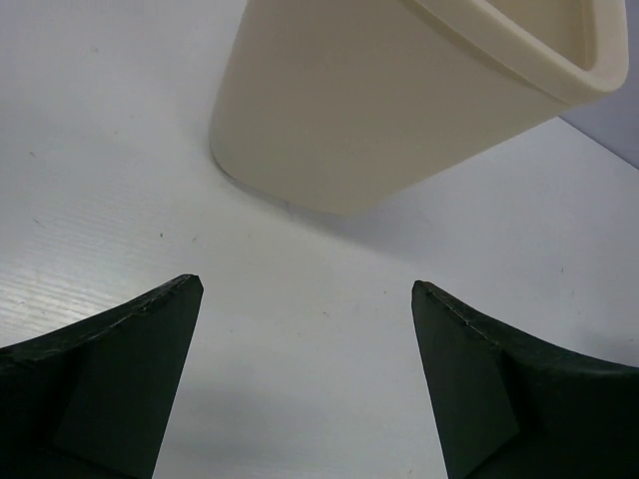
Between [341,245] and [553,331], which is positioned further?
[553,331]

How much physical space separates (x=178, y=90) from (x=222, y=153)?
0.087 meters

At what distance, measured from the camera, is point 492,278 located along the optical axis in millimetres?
503

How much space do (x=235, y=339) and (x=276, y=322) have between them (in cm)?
4.0

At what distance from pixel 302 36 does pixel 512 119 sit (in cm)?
12.7

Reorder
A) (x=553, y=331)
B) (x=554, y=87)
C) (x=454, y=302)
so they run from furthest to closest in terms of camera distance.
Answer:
(x=553, y=331)
(x=554, y=87)
(x=454, y=302)

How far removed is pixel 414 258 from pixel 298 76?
282 mm

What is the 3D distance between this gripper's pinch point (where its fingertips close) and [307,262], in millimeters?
239

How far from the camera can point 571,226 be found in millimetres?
616

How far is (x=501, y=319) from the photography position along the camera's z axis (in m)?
0.492

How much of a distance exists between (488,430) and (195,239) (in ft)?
0.994

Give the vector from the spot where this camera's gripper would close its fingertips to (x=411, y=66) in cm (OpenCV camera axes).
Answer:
(5.2, -10.6, 4.6)

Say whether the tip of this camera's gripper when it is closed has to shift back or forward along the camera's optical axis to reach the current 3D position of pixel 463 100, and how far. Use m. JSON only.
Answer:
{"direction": "forward", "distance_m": 0.062}

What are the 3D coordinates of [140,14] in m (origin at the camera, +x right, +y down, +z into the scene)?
(-0.172, -0.220, 0.373)

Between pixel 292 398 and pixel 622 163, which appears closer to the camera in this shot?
pixel 292 398

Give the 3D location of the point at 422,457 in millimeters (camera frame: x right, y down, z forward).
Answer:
(105, 217, 394)

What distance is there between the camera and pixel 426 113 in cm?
22.6

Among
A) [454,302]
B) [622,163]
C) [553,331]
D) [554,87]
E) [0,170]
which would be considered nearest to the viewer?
[454,302]

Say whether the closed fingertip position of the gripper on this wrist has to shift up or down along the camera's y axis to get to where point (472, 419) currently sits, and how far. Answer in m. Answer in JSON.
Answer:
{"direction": "down", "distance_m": 0.025}

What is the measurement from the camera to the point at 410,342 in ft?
1.384

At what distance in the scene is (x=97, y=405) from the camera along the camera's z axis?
0.083 meters

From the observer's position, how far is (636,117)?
26.19 inches

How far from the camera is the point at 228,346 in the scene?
1.098 feet

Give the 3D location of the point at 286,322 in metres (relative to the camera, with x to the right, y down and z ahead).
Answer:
(-0.031, 0.074, 0.363)

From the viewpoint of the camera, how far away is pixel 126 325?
3.75 inches

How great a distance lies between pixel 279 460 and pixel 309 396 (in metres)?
0.057
